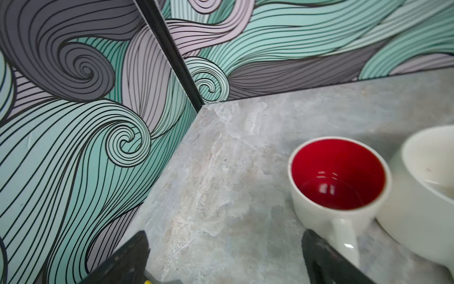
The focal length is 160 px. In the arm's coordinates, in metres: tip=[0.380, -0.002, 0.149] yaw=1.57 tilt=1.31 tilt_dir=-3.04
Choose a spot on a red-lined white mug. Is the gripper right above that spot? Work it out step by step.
Red-lined white mug: at (337, 177)
Going straight down, the gripper lands: below the image
Error right in the image ~ 0.116 m
Error up in the image ~ 0.088 m
Image right, in the arm's axes = (cos(yaw), sin(yaw)) = (cos(1.57), sin(1.57)) = (0.001, 1.000)
Image up, in the arm's axes = (-sin(yaw), cos(yaw)) = (-1.000, 0.001)
Move = error right * image right + error up * image up = 0.116 * (0.001, 1.000) + 0.088 * (-1.000, 0.001) = (-0.088, 0.116) m
Goal = tip + move = (0.380, -0.002) + (-0.088, 0.116) = (0.292, 0.114) m
Length of the move = sqrt((-0.088)**2 + 0.116**2) = 0.146 m
Lined up (within 0.02 m)? 0.146 >= 0.02, so no
